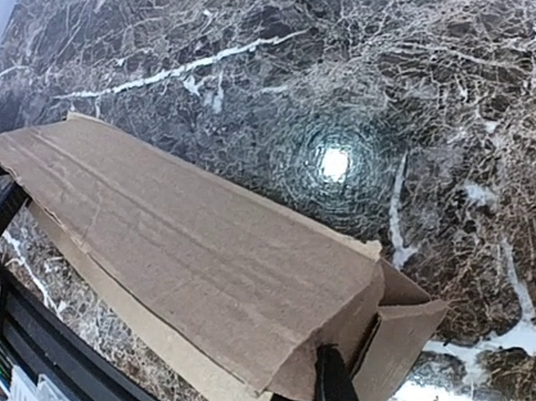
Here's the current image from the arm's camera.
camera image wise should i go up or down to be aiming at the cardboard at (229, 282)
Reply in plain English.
It has to go up to point at the cardboard at (229, 282).

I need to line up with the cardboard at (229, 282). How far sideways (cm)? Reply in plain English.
2.1 cm left, approximately.

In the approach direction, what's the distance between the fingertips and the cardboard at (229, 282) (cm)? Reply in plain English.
1.6 cm.

